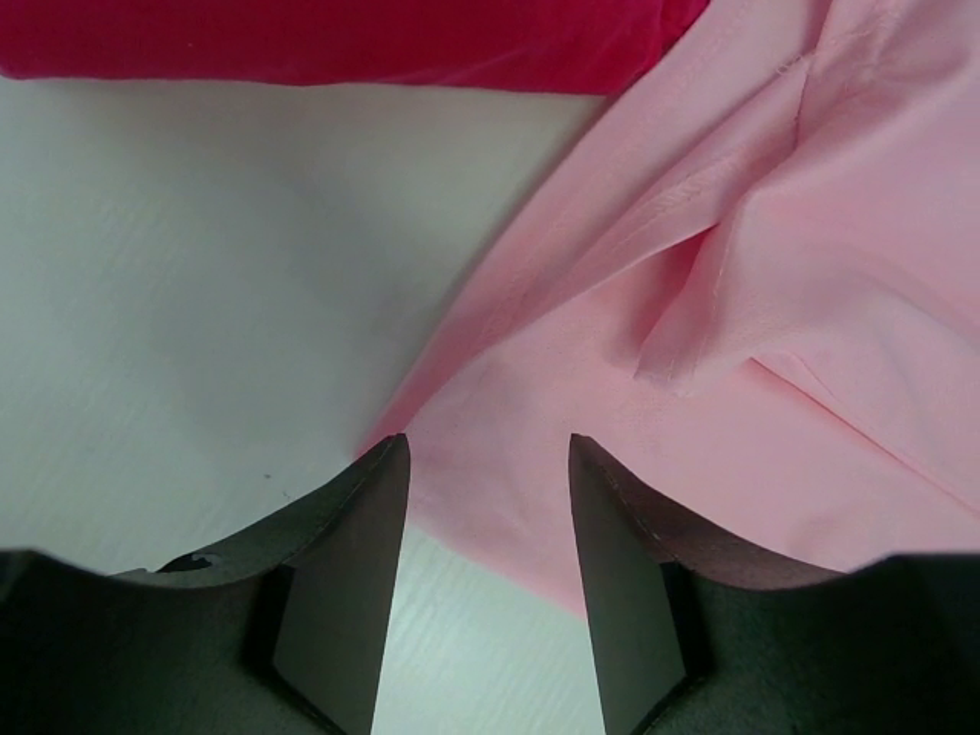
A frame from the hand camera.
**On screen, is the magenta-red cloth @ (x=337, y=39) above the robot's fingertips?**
Yes.

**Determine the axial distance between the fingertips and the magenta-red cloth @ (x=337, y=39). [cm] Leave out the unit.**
6.2

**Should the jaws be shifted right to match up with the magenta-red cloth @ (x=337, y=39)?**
No.

